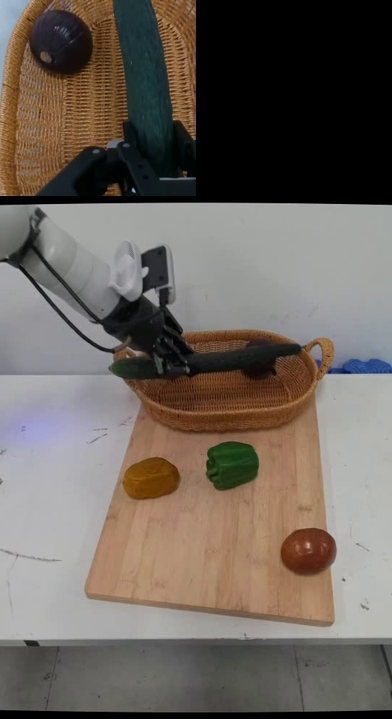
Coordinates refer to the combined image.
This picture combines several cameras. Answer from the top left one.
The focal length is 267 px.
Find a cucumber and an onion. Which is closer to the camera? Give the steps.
Cucumber: pixel (144, 83), depth: about 17.5 cm
Onion: pixel (60, 41), depth: about 28.5 cm
Comparison: 17.5 < 28.5
Closer: cucumber
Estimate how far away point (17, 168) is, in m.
0.28
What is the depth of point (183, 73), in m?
0.31
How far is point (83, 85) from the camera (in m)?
0.33
